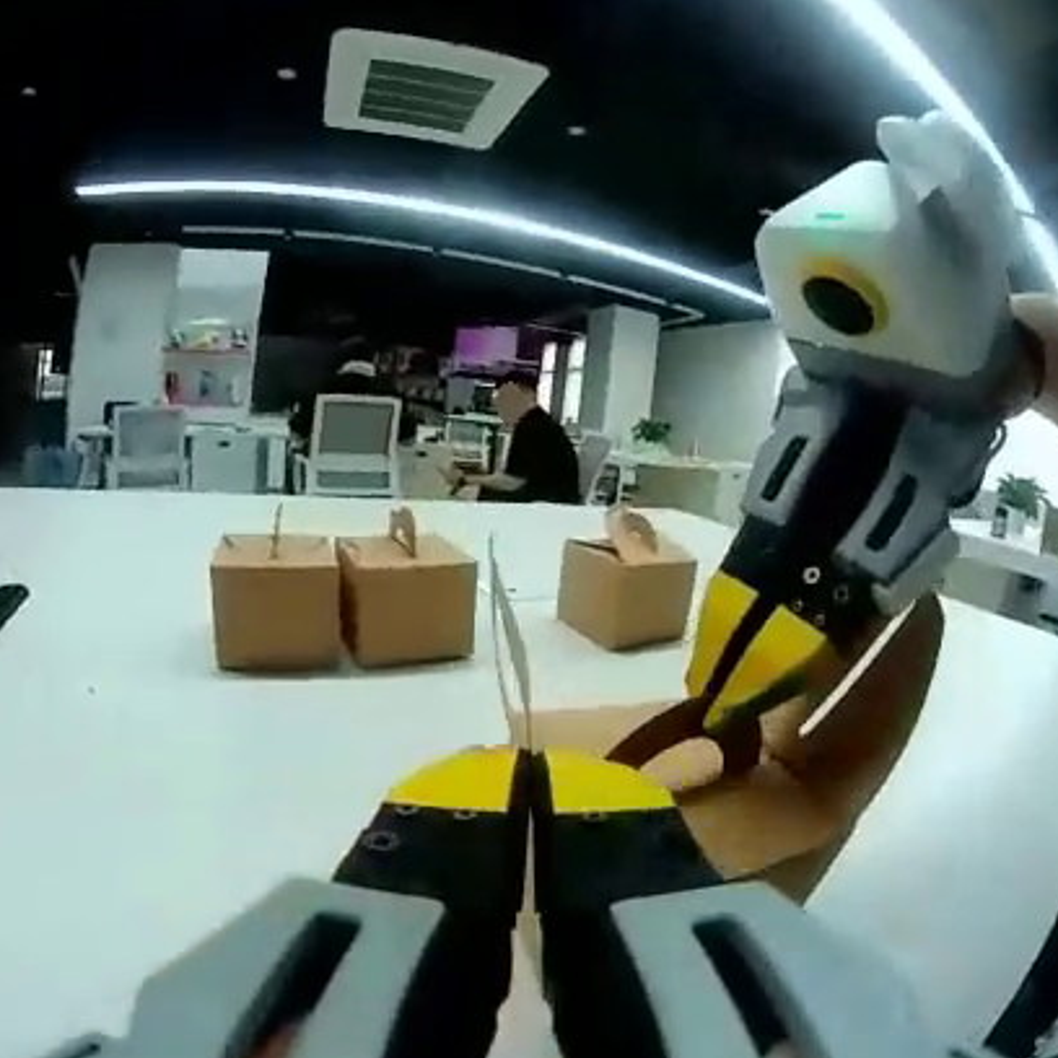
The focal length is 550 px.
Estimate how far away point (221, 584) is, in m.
0.344
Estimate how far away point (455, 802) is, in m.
0.084
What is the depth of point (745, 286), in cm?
466.6
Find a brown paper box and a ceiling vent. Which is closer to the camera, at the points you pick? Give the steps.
Brown paper box: pixel (626, 595), depth ≈ 47.5 cm
Ceiling vent: pixel (390, 84), depth ≈ 189.5 cm
Comparison: 47.5 < 189.5
Closer: brown paper box
